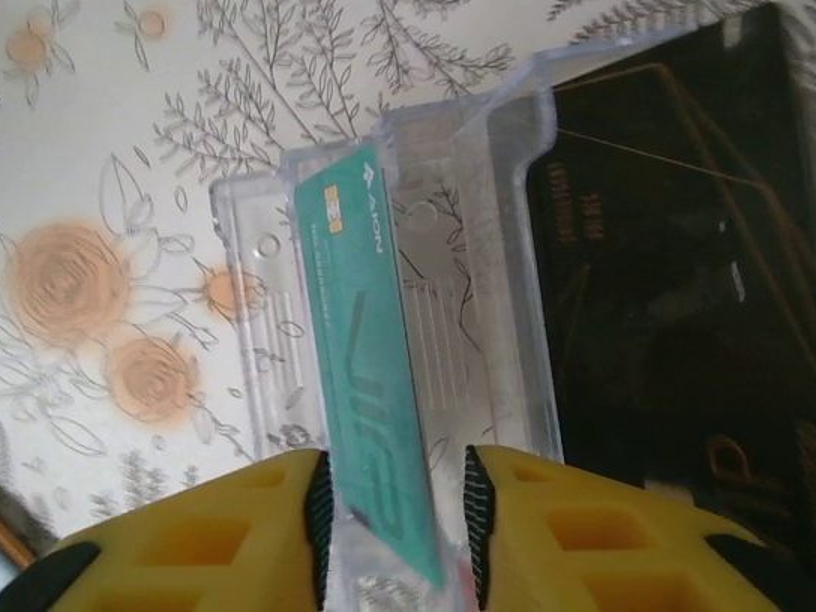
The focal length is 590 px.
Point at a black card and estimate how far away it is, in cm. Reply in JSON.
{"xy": [672, 282], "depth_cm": 8.9}
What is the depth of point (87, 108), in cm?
18.9
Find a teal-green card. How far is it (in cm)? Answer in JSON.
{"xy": [374, 372], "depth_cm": 12.8}
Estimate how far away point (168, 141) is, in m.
0.188
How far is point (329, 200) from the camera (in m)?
0.138
